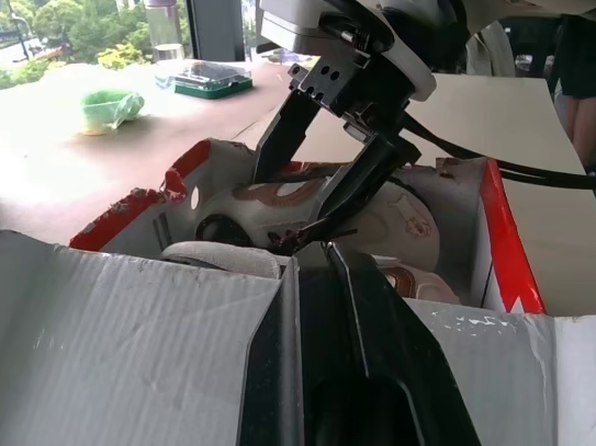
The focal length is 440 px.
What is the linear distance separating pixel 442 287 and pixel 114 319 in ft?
0.464

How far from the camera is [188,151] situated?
0.270 metres

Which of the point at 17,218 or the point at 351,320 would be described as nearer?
the point at 351,320

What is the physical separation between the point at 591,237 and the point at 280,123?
0.807 feet

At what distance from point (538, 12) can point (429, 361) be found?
0.883ft

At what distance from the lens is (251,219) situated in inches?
10.00

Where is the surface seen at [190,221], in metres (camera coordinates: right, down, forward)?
(-0.067, -0.001, 0.267)

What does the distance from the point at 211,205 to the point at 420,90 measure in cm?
14.1

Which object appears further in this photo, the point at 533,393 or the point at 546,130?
the point at 546,130

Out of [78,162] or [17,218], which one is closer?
[17,218]

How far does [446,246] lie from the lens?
269 mm

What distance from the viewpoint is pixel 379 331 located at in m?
0.064

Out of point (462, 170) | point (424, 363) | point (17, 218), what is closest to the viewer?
point (424, 363)

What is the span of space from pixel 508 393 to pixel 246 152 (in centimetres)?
20.9

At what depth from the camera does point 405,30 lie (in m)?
0.235

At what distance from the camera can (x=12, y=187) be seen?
0.410 m

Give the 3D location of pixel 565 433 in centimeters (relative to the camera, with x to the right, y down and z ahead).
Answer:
(7.6, 6.0, 12.0)

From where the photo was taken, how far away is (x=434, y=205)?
10.29 inches

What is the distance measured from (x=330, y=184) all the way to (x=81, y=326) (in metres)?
0.143

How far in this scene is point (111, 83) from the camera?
0.594 m

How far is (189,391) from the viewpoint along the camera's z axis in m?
0.126

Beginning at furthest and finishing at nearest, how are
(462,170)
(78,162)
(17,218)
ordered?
(78,162), (17,218), (462,170)

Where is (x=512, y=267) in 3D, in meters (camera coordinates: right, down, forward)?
(0.088, 0.019, 0.177)
